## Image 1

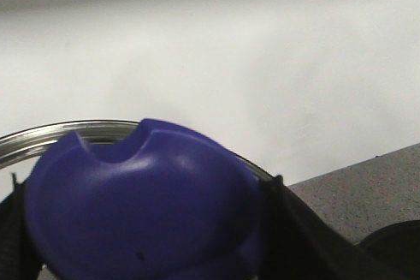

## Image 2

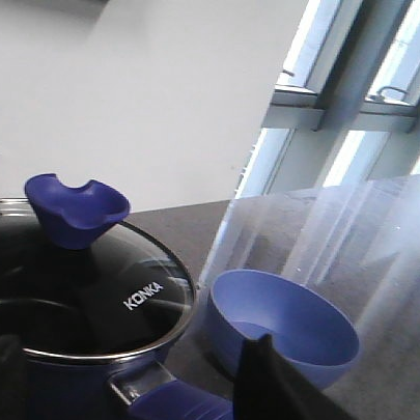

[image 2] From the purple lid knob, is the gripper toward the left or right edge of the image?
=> Right
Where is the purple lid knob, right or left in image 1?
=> Left
